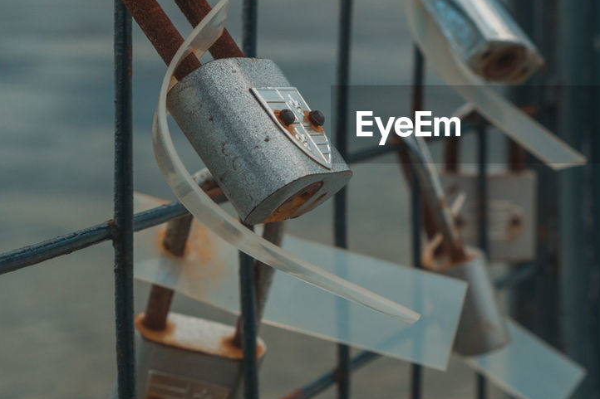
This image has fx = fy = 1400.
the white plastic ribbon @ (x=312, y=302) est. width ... 2.7 centimetres
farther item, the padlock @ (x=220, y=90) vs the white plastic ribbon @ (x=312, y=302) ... the white plastic ribbon
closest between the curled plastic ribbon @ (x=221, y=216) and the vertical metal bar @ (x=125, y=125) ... the curled plastic ribbon
